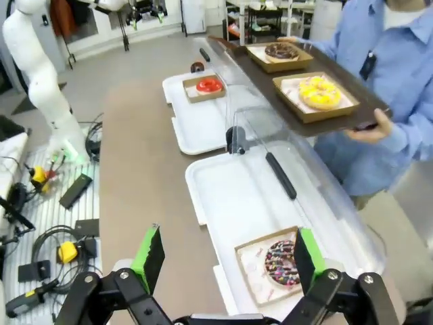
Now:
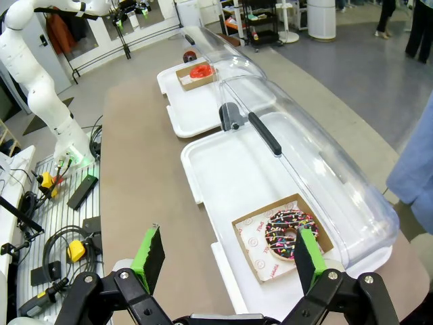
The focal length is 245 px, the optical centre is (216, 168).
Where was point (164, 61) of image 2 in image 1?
[161, 59]
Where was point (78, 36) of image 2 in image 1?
[79, 21]
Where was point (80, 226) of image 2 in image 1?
[72, 227]
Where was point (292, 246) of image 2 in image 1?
[289, 275]
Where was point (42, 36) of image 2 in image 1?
[44, 15]
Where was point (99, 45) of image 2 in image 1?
[99, 33]
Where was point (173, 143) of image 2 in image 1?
[176, 158]
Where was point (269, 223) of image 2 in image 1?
[269, 251]
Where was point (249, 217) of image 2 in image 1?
[250, 244]
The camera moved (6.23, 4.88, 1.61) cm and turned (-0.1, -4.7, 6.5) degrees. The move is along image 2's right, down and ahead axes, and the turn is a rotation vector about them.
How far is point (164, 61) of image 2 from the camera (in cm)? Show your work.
In image 1: (161, 59)
Lens distortion: too large to triangulate
Depth by eye ≈ 304.3 cm
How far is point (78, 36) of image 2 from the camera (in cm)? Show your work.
In image 1: (79, 21)
Lens distortion: too large to triangulate
Depth by eye ≈ 308.2 cm
